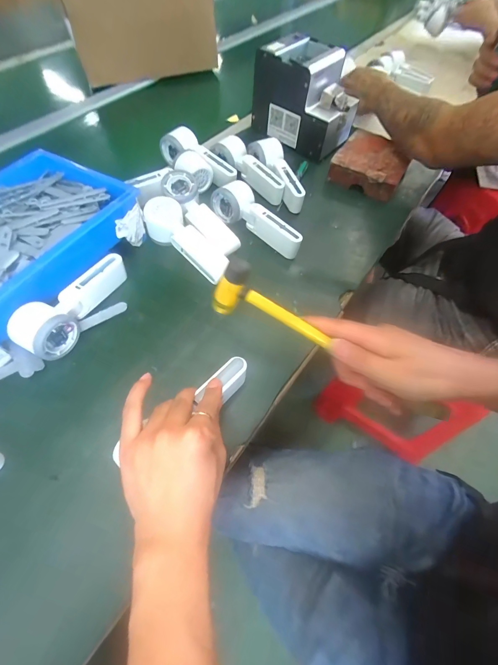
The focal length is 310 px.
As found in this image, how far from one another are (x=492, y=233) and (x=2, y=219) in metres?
0.75

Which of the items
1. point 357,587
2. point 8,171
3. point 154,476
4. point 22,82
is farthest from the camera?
point 22,82

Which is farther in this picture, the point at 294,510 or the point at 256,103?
the point at 256,103

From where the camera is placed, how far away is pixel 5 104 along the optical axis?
1104 mm

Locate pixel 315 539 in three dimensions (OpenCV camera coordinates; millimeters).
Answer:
(87, 271, 406)

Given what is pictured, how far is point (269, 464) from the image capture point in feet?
1.47

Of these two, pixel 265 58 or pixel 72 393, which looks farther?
pixel 265 58

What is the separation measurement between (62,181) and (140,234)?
151 mm

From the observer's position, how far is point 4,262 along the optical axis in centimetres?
38.2

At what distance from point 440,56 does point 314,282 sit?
1368mm

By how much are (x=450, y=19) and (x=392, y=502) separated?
4.901ft

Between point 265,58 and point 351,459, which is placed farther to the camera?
point 265,58

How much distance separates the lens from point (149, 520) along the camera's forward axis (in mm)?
244

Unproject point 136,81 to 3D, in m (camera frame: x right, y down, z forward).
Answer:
(-0.313, -0.698, 0.862)

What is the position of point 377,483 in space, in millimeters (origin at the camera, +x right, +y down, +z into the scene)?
(170, 201, 411)

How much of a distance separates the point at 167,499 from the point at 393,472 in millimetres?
336

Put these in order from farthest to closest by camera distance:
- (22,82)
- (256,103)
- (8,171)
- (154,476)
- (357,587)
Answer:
(22,82), (256,103), (8,171), (357,587), (154,476)

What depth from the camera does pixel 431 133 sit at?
50.5cm

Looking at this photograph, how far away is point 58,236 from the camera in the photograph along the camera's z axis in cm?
42.0

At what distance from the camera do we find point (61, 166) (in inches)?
19.34

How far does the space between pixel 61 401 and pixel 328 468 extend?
0.36m

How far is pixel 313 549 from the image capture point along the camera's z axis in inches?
16.22

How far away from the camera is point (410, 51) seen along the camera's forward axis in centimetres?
119.6
